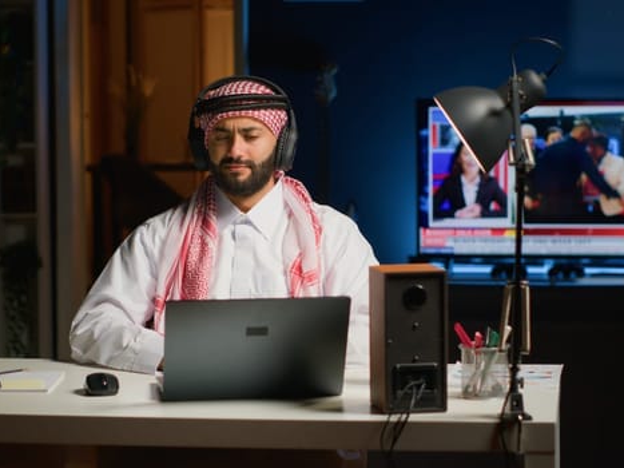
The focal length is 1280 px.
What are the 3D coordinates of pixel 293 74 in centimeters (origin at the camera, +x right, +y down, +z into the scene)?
(-10, -82, 657)

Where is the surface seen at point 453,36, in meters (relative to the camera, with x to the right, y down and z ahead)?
(0.73, -1.01, 6.58)

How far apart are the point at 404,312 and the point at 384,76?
4.29 meters

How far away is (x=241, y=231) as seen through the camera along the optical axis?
3.43 m

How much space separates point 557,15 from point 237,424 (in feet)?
15.2

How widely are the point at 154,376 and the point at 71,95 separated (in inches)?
141

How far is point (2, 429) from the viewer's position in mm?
2459

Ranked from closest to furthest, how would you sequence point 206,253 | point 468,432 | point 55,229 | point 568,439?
point 468,432, point 206,253, point 568,439, point 55,229

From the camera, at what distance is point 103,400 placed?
8.47 feet

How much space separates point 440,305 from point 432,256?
409 cm

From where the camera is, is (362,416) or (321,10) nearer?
(362,416)

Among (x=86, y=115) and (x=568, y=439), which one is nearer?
(x=568, y=439)

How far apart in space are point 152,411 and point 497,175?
4.19 meters

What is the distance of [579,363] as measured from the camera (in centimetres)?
400

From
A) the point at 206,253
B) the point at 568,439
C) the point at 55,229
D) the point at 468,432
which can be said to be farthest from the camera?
the point at 55,229

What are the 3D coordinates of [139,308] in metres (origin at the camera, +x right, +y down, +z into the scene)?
(-0.44, 0.19, 3.29)

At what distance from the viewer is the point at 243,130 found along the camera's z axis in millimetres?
3321

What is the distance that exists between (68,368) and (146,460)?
0.32 meters

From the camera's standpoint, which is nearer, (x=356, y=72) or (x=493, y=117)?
(x=493, y=117)

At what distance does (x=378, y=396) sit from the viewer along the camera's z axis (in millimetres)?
2450

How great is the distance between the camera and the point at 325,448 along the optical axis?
2.38 m

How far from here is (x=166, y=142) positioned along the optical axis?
27.2 feet

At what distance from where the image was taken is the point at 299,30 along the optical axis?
6551mm
